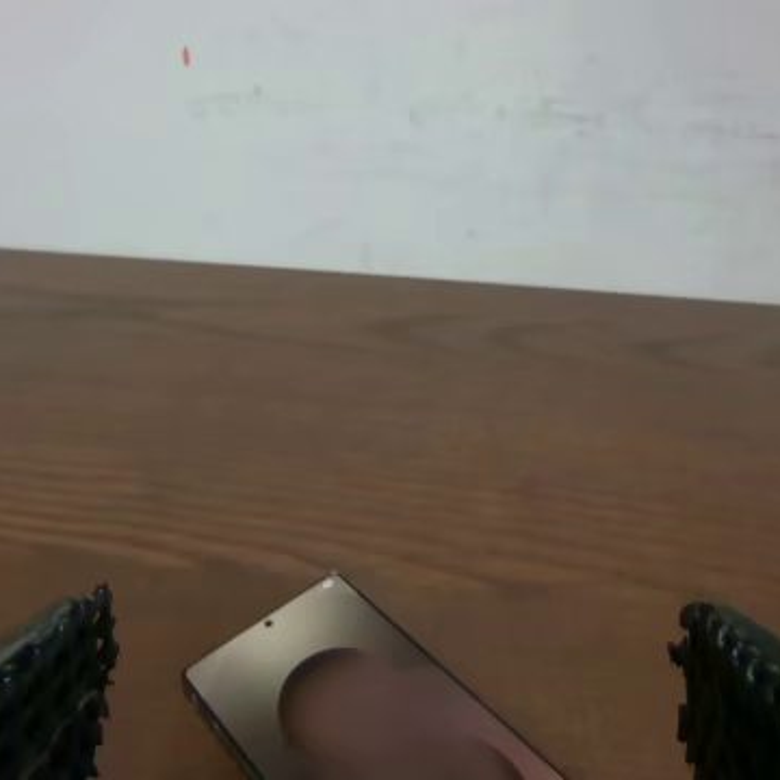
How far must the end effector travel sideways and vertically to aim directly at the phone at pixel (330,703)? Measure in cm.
left 3.0 centimeters, down 14.2 centimeters
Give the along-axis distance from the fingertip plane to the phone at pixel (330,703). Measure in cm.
10.9 centimeters
